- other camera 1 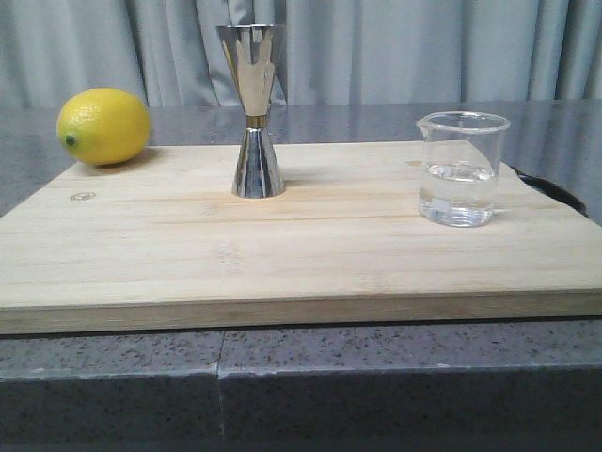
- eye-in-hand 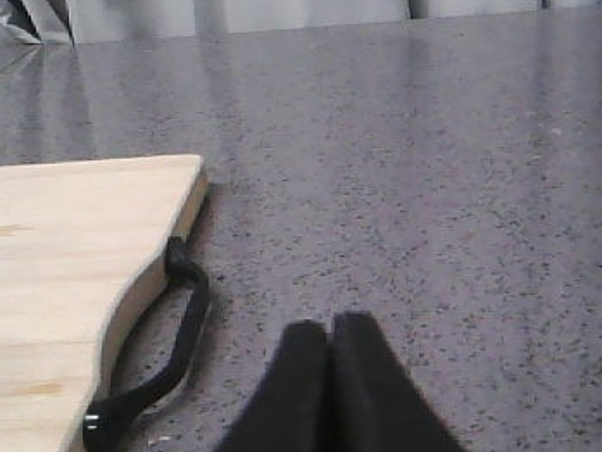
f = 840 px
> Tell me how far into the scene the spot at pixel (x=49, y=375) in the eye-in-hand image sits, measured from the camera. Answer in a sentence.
The spot at pixel (x=49, y=375) in the eye-in-hand image lies at roughly 0.262 m from the camera.
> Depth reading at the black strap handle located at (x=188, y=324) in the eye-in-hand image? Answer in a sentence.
Looking through the camera, the black strap handle located at (x=188, y=324) in the eye-in-hand image is about 0.289 m away.
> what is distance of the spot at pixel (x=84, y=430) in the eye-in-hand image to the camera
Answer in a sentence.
Along the camera's viewing axis, the spot at pixel (x=84, y=430) in the eye-in-hand image is 0.244 m out.
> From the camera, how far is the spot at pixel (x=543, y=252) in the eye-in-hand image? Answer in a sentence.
As far as I can tell, the spot at pixel (x=543, y=252) in the eye-in-hand image is 0.329 m from the camera.
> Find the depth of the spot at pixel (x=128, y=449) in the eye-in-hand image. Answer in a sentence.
The spot at pixel (x=128, y=449) in the eye-in-hand image sits 0.255 m from the camera.
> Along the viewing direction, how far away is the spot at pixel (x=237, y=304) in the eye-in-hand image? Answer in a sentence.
The spot at pixel (x=237, y=304) in the eye-in-hand image appears at a camera distance of 0.319 m.
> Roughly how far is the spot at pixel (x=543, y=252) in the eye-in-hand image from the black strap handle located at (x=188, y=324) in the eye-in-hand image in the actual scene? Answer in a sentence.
The spot at pixel (x=543, y=252) in the eye-in-hand image and the black strap handle located at (x=188, y=324) in the eye-in-hand image are 0.140 m apart.
